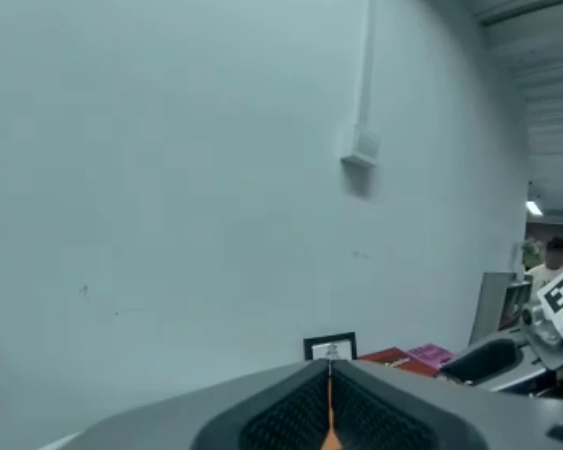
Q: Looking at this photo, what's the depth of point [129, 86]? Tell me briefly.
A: I'd estimate 37.0 cm.
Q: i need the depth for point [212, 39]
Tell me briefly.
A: 42.0 cm or so.
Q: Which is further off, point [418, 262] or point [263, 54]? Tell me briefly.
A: The more distant is point [418, 262].
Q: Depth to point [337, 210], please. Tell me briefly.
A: Maybe 56.2 cm.
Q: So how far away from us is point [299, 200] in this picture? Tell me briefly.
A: The camera is 51.8 cm from point [299, 200].
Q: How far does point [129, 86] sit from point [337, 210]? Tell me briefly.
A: I get 48.6 cm.
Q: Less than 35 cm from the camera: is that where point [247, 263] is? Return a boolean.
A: False
